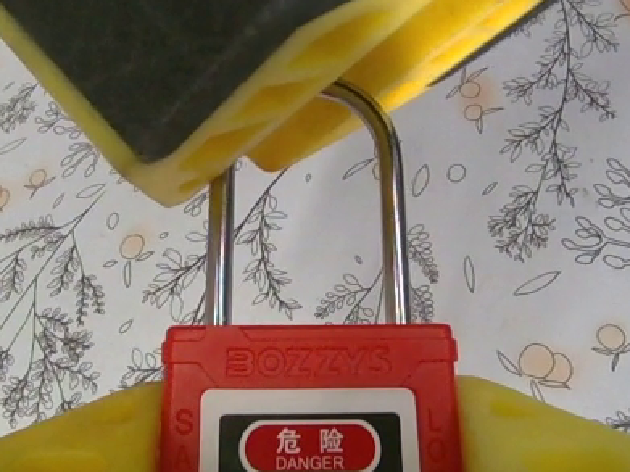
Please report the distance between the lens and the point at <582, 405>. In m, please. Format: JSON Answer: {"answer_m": 0.165}
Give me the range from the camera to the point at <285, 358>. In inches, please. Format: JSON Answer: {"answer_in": 3.2}
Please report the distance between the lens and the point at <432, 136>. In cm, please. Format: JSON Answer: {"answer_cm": 20.5}
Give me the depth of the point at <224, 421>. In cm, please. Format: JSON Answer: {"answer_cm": 8.0}
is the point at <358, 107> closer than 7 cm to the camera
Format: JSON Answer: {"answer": false}
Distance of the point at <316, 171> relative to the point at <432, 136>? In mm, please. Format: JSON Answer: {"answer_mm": 40}
